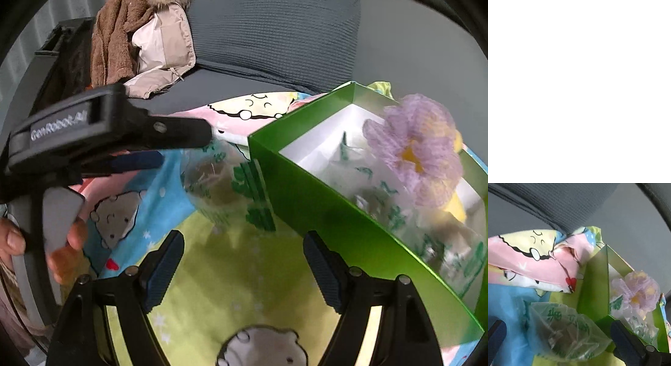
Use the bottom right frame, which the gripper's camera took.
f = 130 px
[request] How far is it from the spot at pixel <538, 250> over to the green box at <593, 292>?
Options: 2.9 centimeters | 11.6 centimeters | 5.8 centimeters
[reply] 11.6 centimeters
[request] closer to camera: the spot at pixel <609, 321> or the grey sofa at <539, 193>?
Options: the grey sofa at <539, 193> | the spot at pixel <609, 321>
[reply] the spot at pixel <609, 321>
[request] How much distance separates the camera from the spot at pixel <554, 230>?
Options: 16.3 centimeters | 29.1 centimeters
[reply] 29.1 centimeters
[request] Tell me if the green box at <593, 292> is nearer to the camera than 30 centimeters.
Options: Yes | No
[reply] Yes
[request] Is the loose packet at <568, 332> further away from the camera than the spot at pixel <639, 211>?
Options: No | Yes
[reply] No
